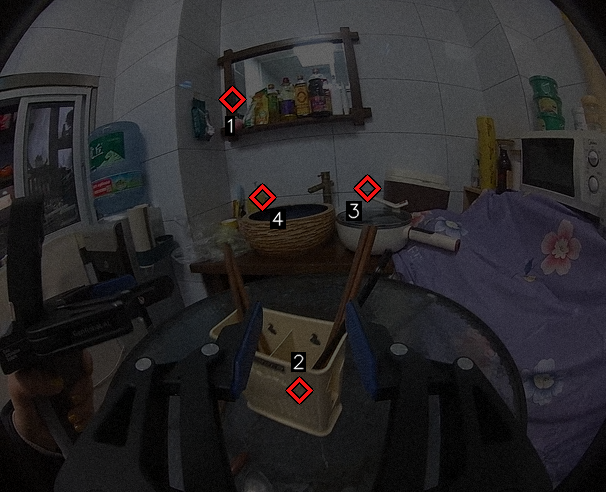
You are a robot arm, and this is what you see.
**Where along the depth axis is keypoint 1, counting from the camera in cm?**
About 105.2 cm.

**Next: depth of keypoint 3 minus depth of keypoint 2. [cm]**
Close to 91.8 cm.

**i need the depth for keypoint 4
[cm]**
Keypoint 4 sits about 118.4 cm away.

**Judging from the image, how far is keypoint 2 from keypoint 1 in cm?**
Roughly 132.2 cm.

